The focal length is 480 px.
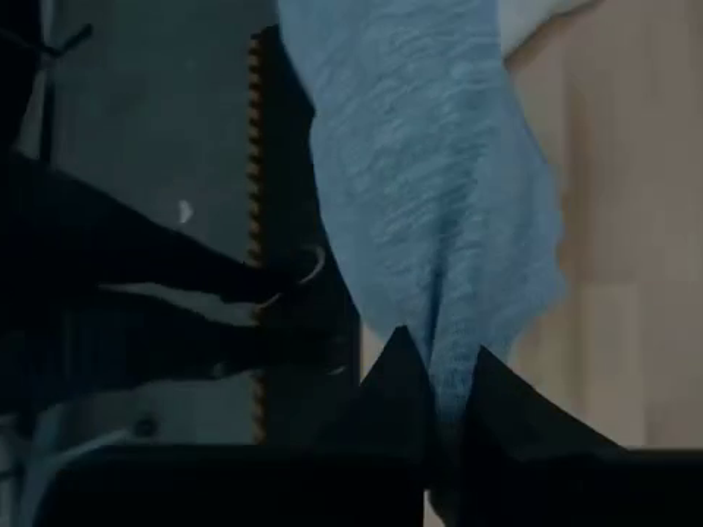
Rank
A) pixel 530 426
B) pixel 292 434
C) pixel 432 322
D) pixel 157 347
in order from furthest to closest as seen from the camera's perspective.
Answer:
pixel 292 434 > pixel 157 347 > pixel 432 322 > pixel 530 426

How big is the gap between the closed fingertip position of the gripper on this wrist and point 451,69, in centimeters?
6.8

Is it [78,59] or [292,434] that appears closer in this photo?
[292,434]

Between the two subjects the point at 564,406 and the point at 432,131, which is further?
the point at 564,406

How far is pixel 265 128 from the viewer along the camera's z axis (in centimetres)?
152.2

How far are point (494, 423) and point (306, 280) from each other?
1.33 meters

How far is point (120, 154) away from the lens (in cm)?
186.7

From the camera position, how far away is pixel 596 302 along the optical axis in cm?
37.5

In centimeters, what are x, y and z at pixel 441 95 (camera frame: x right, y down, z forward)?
(2.3, -4.2, 11.7)

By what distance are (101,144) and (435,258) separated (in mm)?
2118

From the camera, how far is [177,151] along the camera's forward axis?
1732 mm

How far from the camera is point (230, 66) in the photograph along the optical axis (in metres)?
1.66

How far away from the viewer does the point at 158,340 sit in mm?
900

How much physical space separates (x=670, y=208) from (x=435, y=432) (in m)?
0.36

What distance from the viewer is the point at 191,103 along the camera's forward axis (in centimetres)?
172.7

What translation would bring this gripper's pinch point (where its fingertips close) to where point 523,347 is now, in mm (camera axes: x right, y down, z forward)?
(129, 53, 289)

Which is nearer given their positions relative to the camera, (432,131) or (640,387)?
(432,131)

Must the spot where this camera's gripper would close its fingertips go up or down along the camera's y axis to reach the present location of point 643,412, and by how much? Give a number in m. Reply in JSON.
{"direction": "down", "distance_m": 0.097}

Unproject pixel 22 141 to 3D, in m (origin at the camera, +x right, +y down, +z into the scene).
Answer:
(-1.362, -0.509, 2.062)

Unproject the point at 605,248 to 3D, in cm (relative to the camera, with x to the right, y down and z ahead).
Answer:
(20.9, -1.3, 37.5)

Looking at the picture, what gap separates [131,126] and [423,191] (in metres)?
2.00

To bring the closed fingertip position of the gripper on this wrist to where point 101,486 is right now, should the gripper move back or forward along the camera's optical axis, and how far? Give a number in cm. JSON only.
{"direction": "back", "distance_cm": 7.1}

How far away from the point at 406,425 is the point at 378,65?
0.10 meters

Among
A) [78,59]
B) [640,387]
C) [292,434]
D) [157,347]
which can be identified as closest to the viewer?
[640,387]

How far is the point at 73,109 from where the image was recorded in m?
2.02

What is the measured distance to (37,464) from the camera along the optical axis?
1.91 meters

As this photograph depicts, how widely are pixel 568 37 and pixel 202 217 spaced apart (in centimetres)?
142.1
